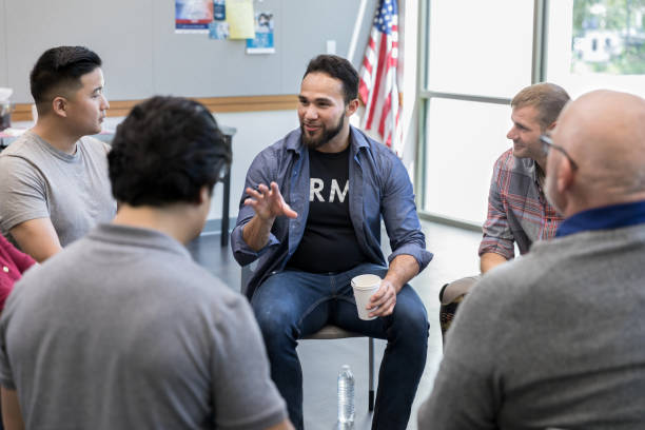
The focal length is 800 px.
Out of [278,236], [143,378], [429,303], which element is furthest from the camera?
[429,303]

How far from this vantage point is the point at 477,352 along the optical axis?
1.24 m

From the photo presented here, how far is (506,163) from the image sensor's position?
8.72 ft

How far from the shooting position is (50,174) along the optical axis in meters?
2.42

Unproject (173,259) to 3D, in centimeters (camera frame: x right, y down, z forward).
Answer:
(-22, 7, 120)

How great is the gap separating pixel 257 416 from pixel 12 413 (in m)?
0.47

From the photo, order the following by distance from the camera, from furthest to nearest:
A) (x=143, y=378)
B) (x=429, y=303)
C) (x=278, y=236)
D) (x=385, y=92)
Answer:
(x=385, y=92), (x=429, y=303), (x=278, y=236), (x=143, y=378)

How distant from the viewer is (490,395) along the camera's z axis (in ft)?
4.11

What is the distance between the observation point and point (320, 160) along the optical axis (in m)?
2.85

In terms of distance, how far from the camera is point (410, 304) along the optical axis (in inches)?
101

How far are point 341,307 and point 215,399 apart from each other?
1469mm

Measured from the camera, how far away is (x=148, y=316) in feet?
3.69

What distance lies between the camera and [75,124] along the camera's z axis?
2.50 m

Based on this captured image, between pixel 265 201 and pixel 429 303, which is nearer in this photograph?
pixel 265 201

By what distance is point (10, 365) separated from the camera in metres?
1.30

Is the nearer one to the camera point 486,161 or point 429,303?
point 429,303

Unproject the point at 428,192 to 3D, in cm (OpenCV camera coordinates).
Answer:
(86, -18, 648)

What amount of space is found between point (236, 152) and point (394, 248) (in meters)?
3.26

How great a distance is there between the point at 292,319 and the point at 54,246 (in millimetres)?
745

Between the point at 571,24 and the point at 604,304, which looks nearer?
the point at 604,304

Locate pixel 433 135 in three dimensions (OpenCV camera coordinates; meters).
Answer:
(0.89, -0.64, 6.37)

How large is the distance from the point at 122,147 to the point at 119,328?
0.96 feet

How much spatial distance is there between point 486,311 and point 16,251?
1446 millimetres
